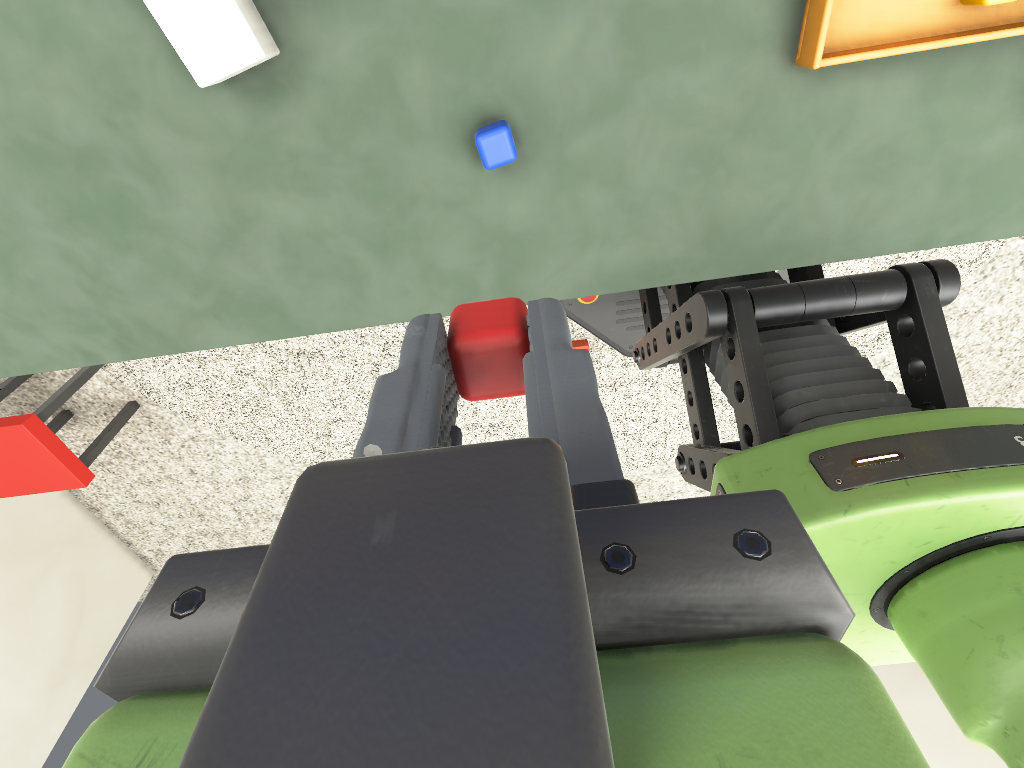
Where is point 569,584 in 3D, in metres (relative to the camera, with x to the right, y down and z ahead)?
(0.005, 0.017, 0.042)

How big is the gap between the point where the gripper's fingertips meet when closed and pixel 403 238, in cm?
29.0

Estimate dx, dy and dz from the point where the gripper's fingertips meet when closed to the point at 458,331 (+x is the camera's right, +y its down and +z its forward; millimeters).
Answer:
(-9, -3, -10)

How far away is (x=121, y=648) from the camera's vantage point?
6.6 centimetres

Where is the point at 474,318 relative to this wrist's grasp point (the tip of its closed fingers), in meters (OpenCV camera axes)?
(-0.005, -0.007, -0.005)

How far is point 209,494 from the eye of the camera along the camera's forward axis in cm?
172.8

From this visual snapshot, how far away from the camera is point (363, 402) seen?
4.920 ft

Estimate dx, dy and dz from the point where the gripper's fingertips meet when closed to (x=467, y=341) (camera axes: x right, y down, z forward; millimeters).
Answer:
(-6, 0, -12)

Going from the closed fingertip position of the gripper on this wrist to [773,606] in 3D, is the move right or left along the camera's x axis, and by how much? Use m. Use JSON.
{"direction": "right", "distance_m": 0.038}

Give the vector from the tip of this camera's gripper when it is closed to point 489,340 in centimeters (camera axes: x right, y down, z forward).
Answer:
(0.0, 0.0, -1.2)

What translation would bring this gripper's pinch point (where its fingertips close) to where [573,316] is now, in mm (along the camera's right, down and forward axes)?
(138, -132, 903)

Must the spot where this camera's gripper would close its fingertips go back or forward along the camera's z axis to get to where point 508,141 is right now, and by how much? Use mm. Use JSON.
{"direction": "forward", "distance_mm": 189}

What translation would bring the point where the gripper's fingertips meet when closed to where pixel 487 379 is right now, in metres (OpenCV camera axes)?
(-0.001, 0.011, -0.005)

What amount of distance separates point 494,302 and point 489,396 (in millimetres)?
30

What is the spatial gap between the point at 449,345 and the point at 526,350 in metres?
0.02

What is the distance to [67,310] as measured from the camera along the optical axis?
0.44 meters

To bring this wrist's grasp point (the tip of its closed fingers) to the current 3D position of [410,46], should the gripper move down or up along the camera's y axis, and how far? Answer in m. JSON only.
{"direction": "up", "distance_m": 0.214}

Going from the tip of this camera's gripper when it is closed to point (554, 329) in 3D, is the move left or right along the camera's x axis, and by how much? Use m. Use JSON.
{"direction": "right", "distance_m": 0.018}

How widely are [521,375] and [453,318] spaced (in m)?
0.03

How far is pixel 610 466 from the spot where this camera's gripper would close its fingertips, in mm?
75
